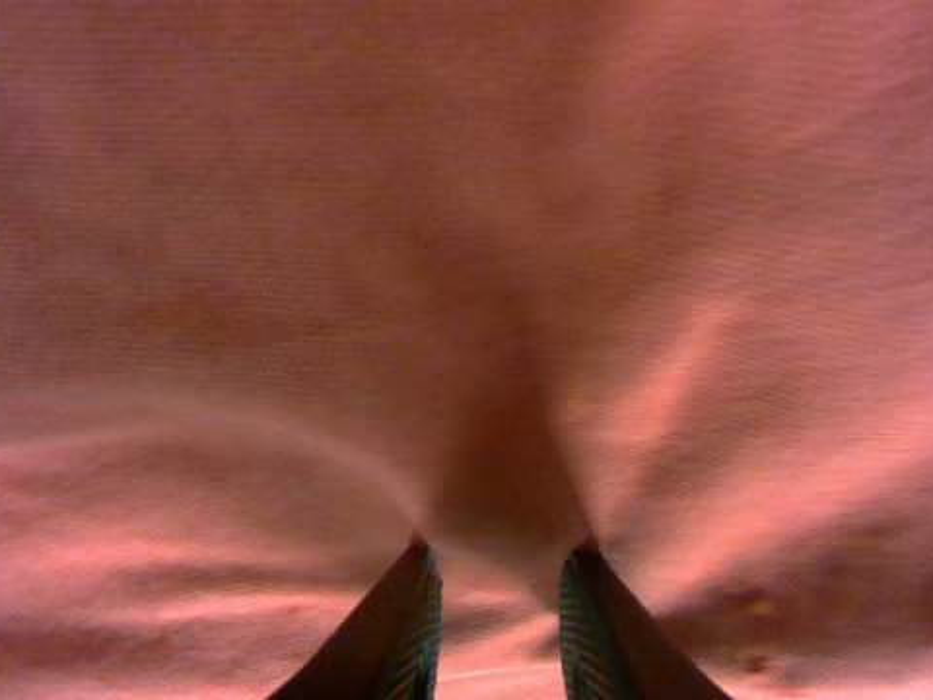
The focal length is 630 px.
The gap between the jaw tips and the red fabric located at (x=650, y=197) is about 0.061 meters.
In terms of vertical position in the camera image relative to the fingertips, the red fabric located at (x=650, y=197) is further up.
